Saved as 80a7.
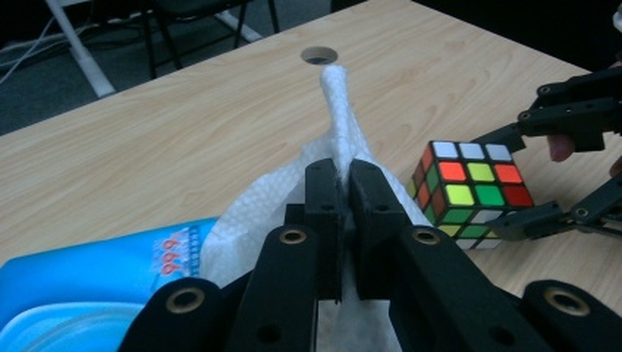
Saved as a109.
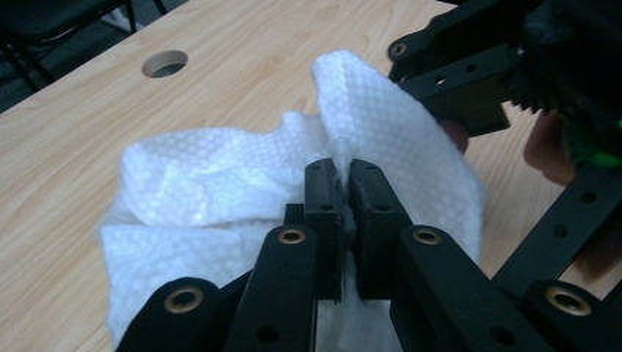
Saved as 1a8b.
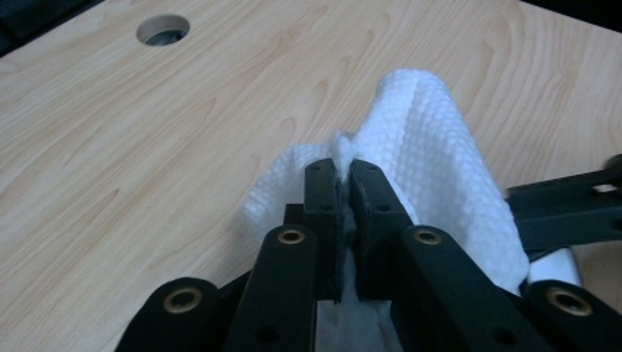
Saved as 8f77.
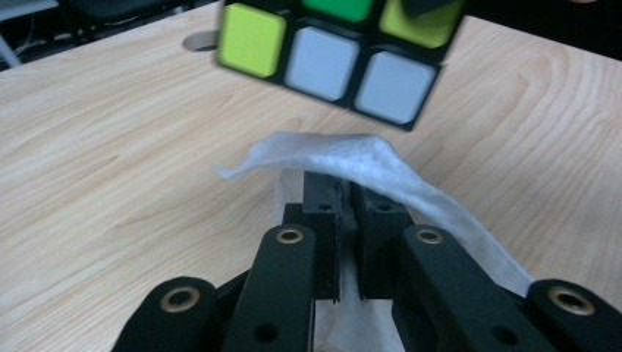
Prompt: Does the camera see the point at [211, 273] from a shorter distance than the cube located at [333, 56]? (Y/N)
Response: N

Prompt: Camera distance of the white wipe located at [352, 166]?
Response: about 99mm

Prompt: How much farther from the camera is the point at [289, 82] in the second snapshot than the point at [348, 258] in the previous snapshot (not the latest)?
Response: 219mm

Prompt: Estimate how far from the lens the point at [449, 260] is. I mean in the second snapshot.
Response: about 61mm

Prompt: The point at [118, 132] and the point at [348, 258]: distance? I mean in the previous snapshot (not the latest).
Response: about 224mm

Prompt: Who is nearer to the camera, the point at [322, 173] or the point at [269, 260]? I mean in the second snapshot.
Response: the point at [269, 260]

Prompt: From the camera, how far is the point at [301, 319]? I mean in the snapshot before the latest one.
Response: about 48mm

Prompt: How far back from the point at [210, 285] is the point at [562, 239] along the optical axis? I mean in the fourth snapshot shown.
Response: about 111mm

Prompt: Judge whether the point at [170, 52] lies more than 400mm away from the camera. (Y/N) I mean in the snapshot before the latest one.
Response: N

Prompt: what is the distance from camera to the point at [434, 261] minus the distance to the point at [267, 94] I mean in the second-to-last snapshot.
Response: about -198mm

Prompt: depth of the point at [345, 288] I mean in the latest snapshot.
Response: about 88mm

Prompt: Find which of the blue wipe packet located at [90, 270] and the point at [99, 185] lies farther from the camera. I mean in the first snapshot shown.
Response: the point at [99, 185]

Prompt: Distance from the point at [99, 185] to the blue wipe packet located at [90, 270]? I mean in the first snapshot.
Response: about 145mm

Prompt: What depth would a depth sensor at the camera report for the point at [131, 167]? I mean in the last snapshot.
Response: about 211mm

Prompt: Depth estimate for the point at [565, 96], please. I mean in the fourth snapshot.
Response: about 262mm

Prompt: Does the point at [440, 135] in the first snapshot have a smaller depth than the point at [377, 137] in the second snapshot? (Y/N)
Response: N

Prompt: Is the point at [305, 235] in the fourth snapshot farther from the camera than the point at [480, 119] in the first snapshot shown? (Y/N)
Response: N

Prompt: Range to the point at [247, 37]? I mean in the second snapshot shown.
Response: about 359mm

